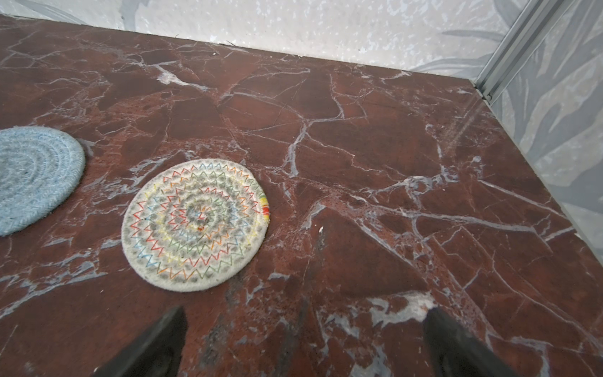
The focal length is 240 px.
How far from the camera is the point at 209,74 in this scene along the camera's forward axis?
307 millimetres

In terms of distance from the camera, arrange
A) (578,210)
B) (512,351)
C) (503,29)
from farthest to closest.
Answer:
1. (503,29)
2. (578,210)
3. (512,351)

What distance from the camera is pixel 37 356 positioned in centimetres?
13.3

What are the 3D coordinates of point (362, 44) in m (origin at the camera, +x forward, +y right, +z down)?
(0.394, 0.100, -0.224)

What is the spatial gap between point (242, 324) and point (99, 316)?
3.34 inches

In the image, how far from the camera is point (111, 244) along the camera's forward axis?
0.172 meters

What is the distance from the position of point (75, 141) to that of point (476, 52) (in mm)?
553

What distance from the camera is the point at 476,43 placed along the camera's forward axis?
0.385 m

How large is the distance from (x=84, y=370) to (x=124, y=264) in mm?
55

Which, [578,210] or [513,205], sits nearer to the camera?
[513,205]

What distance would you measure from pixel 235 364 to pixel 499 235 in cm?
23.4

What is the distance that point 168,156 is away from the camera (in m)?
0.224

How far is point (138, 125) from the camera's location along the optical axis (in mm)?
242

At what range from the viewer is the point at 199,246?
17.1cm

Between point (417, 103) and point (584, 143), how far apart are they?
196mm

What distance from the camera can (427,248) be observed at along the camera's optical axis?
200 millimetres

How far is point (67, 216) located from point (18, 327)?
69 millimetres

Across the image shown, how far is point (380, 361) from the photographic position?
0.151 metres

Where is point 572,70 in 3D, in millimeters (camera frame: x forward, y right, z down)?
(308, 350, -143)

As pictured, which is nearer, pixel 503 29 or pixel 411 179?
pixel 411 179

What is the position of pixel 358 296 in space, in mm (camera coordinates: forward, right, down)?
(171, 40, 71)

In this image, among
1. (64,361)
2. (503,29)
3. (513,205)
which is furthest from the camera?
(503,29)

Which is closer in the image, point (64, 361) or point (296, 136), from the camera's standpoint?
point (64, 361)
